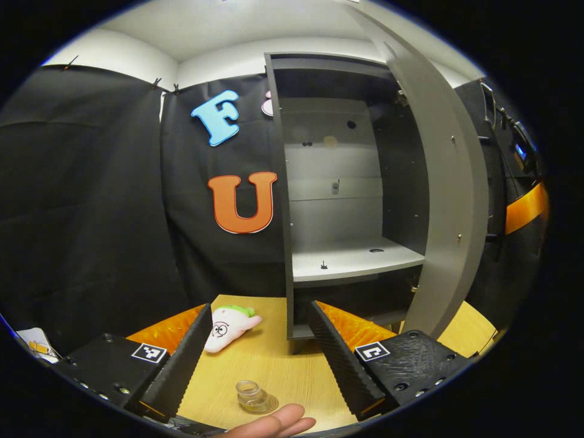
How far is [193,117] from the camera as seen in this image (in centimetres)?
76.8

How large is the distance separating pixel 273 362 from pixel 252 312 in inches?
8.60

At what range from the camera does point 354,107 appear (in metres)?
0.592

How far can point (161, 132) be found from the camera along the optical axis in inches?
28.44

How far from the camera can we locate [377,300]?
51.3 centimetres

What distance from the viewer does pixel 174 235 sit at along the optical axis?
31.22 inches

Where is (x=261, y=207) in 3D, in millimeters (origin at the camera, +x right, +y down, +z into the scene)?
(-128, -54, 804)

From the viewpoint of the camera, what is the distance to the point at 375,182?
61.2 cm

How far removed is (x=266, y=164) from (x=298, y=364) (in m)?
0.843

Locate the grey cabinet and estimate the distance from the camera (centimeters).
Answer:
(351,182), 60.9 centimeters

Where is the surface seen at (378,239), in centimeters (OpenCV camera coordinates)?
(28.6, 7.4, 59.0)

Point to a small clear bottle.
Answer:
(250, 393)

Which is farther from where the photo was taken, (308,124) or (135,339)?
(308,124)

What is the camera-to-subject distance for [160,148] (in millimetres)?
738

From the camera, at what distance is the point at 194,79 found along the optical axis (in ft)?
2.435

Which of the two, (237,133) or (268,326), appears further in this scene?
(237,133)

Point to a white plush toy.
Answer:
(227, 321)

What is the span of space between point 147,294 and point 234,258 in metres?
0.463

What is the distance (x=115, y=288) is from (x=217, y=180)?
714mm

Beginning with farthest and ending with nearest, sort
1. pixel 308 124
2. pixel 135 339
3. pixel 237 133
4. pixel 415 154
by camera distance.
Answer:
pixel 237 133 → pixel 308 124 → pixel 415 154 → pixel 135 339
